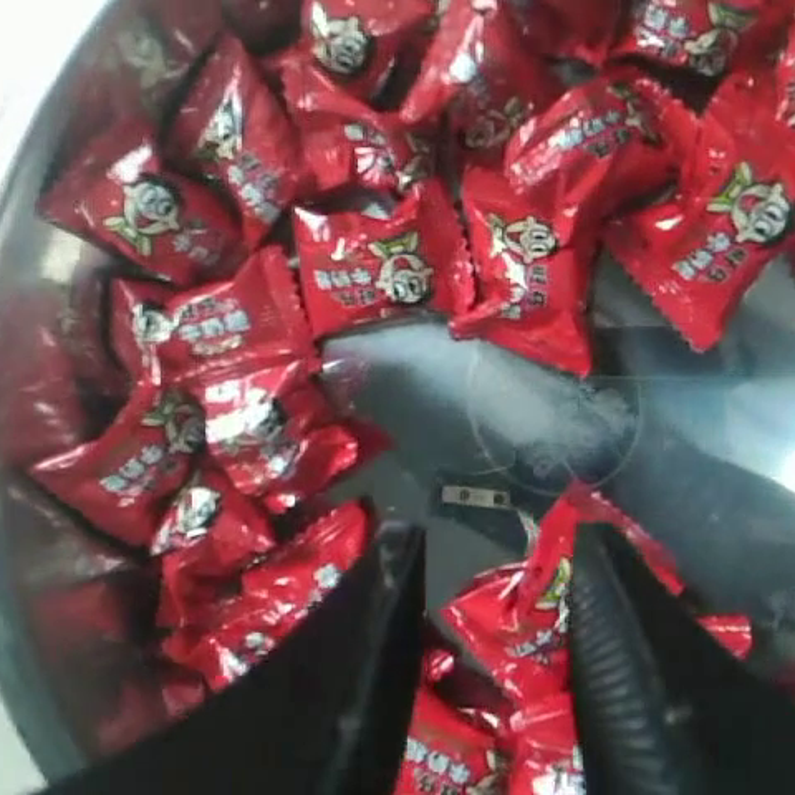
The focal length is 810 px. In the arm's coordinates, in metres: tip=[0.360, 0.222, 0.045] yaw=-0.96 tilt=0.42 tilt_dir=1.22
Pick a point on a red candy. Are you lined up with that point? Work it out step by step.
Red candy: pixel (173, 338)
Where the gripper would land: (551, 521)
Error right in the image ≈ -0.083 m
Error up in the image ≈ 0.035 m
Image right, in the arm's axes = (cos(yaw), sin(yaw)) = (cos(-0.96), sin(-0.96)) = (0.574, -0.819)
Image up, in the arm's axes = (-sin(yaw), cos(yaw)) = (0.819, 0.574)
Move = error right × image right + error up × image up = -0.083 × (0.574, -0.819) + 0.035 × (0.819, 0.574) = (-0.019, 0.088) m
New position = tip + move = (0.360, 0.222) + (-0.019, 0.088) = (0.341, 0.310) m
Length of the move = √((-0.019)² + 0.088²) = 0.090 m
Lined up (within 0.02 m)? 0.090 ≥ 0.02, so no
